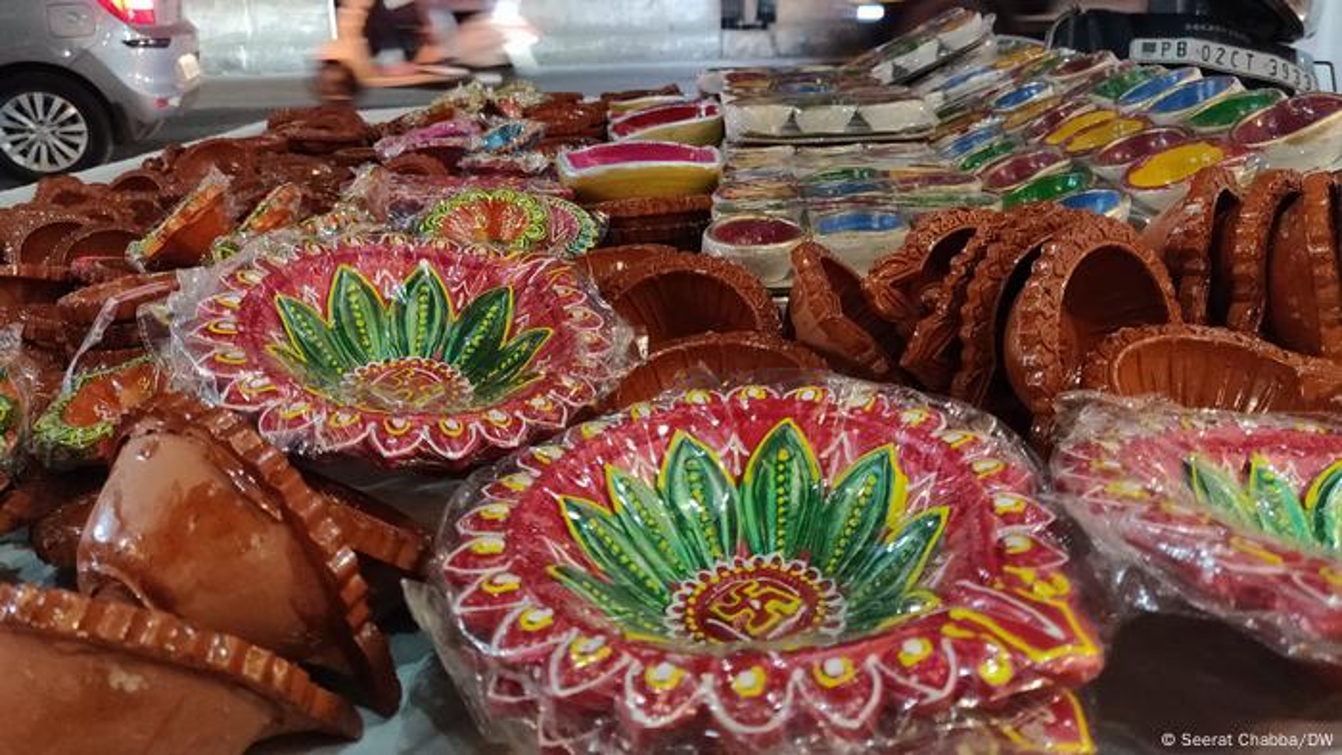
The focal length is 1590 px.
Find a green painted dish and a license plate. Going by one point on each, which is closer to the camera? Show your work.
Green painted dish: pixel (1233, 110), depth ≈ 95.9 cm
License plate: pixel (1224, 60), depth ≈ 135.5 cm
Comparison: 95.9 < 135.5
Closer to the camera: green painted dish
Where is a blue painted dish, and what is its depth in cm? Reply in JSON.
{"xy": [1156, 87], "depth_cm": 106.5}
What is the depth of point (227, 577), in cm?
59.3
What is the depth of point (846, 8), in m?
1.663
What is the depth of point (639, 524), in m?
0.621
